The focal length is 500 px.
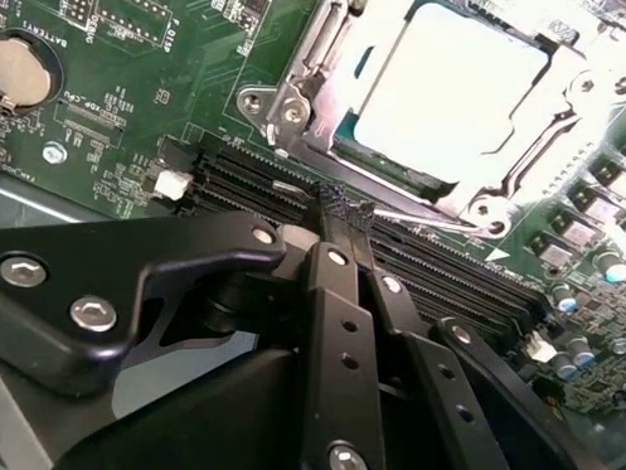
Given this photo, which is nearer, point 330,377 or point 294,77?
point 330,377

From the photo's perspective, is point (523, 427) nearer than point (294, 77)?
Yes

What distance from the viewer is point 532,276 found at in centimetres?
19.0

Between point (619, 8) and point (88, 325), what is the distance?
151mm

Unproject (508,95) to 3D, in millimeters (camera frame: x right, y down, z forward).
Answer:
(55, -39, 145)

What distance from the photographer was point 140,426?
0.062 m

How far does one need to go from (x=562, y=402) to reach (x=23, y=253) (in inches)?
9.07

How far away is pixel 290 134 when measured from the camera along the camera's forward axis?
0.156 metres

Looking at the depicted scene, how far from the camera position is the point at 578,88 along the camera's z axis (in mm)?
146

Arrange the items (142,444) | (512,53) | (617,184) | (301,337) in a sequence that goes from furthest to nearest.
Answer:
(617,184)
(512,53)
(301,337)
(142,444)

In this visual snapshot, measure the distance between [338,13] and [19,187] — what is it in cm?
12.1

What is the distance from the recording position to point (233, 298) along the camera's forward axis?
0.106 meters

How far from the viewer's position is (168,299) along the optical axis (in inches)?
3.66

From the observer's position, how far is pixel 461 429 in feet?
0.255

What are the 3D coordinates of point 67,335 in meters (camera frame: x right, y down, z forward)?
(-0.033, 0.014, 0.065)

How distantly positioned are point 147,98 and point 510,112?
0.109 m

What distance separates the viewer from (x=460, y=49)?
138mm
